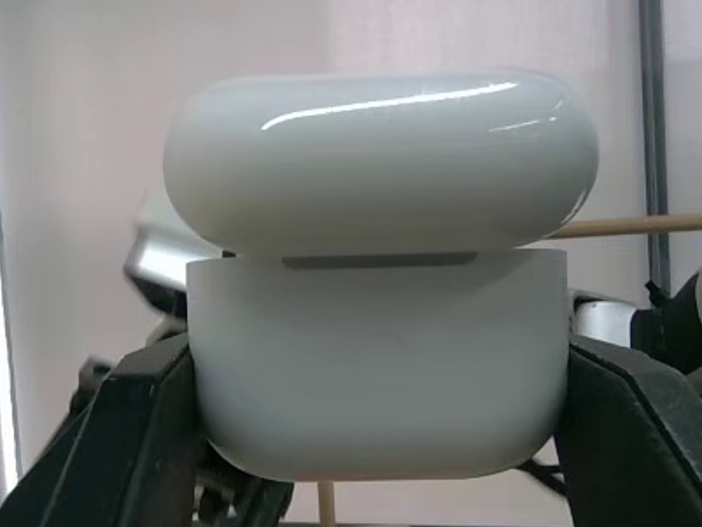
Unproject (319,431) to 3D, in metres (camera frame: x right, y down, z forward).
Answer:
(-0.004, 0.022, 0.087)

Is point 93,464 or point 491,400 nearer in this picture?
point 93,464

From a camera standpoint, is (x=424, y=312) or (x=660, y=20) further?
(x=660, y=20)

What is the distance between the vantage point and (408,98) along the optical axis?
0.076 m

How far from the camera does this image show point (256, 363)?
0.088m

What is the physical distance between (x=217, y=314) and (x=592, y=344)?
0.051 meters

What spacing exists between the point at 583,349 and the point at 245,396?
0.147ft

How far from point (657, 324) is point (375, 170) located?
31.1cm

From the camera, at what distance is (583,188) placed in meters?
0.079

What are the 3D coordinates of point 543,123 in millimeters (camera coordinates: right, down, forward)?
(20, -15, 76)

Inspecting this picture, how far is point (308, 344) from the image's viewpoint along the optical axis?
8.7cm

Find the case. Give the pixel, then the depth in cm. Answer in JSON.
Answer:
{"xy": [377, 370], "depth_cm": 8.8}

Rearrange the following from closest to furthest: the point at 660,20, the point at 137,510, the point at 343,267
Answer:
the point at 137,510, the point at 343,267, the point at 660,20

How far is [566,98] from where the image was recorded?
7.9cm

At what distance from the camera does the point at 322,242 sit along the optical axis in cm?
8.0

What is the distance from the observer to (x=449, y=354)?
0.288ft

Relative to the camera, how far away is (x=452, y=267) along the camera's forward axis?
3.45 inches
